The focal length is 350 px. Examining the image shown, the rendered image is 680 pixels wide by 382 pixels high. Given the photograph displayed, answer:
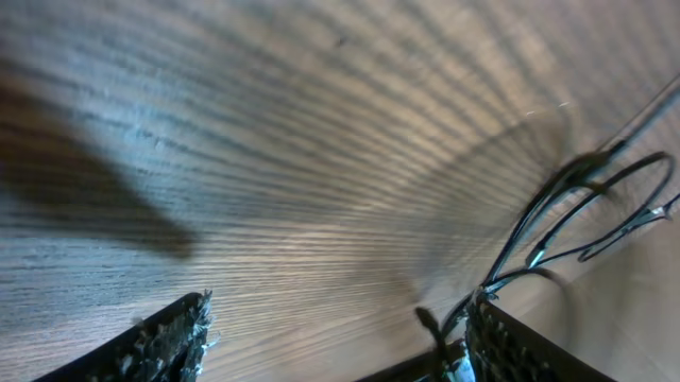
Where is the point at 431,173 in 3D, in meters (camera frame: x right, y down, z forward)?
(0.033, -0.007, 0.127)

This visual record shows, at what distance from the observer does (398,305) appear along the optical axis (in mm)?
247

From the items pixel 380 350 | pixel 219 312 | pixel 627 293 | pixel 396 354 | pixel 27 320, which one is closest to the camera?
pixel 27 320

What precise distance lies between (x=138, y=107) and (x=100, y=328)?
0.081m

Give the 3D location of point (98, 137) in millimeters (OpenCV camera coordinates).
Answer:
(-44, -10, 62)

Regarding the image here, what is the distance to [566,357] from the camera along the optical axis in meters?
0.063

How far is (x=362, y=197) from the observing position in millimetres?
117

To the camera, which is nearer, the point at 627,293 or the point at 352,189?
the point at 352,189

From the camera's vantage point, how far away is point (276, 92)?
0.072m

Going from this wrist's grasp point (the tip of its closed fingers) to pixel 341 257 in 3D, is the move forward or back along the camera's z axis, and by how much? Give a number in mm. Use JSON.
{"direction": "forward", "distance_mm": 50}

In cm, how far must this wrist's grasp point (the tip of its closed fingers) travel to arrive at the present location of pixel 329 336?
14.6

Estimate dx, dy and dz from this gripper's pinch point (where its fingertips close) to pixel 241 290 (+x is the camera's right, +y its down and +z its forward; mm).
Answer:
(-36, 3, 32)

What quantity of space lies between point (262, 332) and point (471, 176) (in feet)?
0.396

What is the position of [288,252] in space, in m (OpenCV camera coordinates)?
(-0.018, 0.021, 0.121)

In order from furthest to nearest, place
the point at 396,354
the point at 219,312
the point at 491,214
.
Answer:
the point at 396,354
the point at 491,214
the point at 219,312

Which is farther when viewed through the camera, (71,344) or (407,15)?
(71,344)

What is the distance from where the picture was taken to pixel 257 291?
13.3 centimetres

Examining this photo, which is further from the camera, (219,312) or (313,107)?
(219,312)

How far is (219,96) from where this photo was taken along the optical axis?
0.219 ft

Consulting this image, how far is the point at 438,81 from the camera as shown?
0.092 metres

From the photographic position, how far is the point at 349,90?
0.080 m

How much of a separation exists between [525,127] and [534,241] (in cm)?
20.0

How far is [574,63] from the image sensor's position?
116mm

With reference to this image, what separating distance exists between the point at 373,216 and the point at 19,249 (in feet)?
0.327

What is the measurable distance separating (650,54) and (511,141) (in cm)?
6.6

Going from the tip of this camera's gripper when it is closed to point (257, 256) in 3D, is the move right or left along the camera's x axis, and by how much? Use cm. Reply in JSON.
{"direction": "left", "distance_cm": 2.7}

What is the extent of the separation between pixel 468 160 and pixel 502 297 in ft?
1.351
